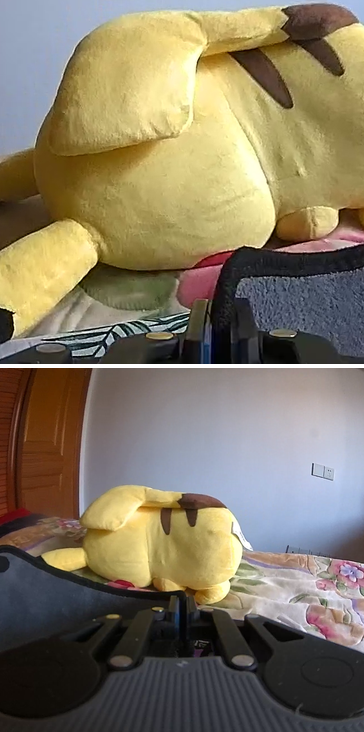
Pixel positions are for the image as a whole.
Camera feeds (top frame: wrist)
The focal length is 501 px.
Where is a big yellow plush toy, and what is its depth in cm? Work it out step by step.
Position in the image: (221, 148)
Edge pixels: (120, 17), (192, 264)
Size in the image = sqrt((192 - 120)^2 + (264 - 17)^2) = 257 px
Actual size: about 21.9 cm
Distance = focal length * actual size / size in the image = 501 * 21.9 / 257 = 42.7 cm
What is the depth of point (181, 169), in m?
0.396
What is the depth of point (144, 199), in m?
0.389
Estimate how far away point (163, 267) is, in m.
0.414
